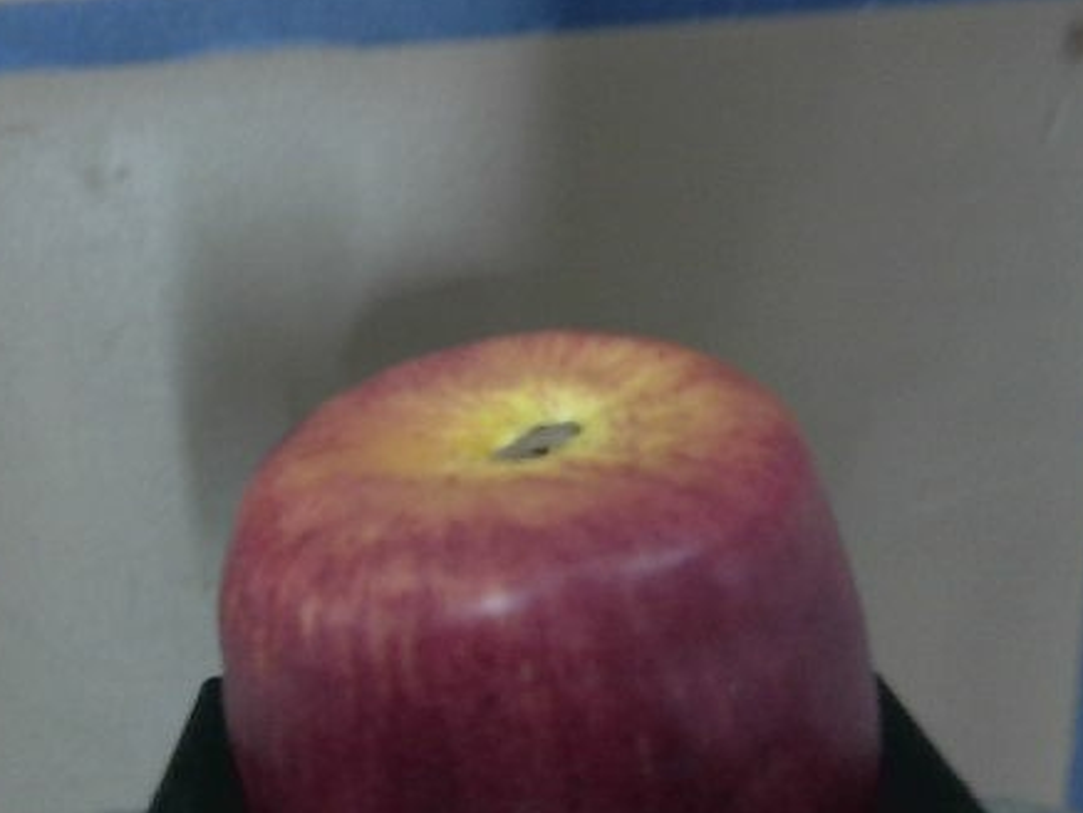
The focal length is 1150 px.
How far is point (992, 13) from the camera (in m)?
0.15
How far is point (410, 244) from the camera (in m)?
0.16
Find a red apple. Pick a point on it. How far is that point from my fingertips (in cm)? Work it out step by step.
Where the fingertips would meet: at (536, 719), depth ≈ 16.0 cm
Red apple: at (543, 630), depth ≈ 11.1 cm
Ahead = object depth - fingertip depth = 11.1 - 16.0 = -4.9 cm
Right of the fingertips ≈ -0.3 cm
Down from the fingertips ≈ -2.6 cm
Straight-line distance = √(ahead² + right² + down²) = √((-4.9)² + (-0.3)² + (-2.6)²) = 5.6 cm
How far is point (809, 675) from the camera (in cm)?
12.2
